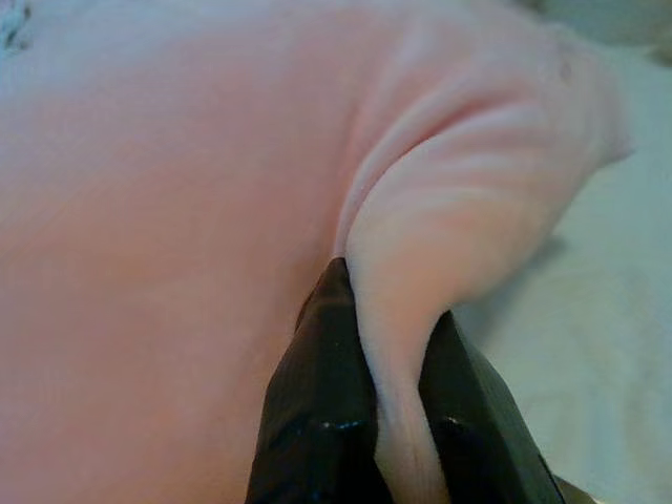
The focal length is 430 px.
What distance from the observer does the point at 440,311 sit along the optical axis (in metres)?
0.069

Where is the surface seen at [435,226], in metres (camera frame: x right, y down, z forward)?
(0.020, -0.005, 0.086)

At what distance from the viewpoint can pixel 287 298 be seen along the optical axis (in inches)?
3.64

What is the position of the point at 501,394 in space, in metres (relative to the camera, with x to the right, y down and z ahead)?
(0.024, 0.021, 0.062)

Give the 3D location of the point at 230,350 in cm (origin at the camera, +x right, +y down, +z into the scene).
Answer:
(-2.2, 2.1, 8.9)

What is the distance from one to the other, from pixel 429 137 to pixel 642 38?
3.419ft

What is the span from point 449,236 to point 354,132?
0.043 meters

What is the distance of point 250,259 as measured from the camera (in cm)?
9.4

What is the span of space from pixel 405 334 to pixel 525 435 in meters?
0.021

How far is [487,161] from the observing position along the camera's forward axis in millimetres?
109

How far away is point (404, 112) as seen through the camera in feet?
0.373

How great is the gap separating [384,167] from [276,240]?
3.2cm

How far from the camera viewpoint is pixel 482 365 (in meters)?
0.065

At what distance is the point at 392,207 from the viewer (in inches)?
3.64

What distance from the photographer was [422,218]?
88 mm

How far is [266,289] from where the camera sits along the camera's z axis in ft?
0.307
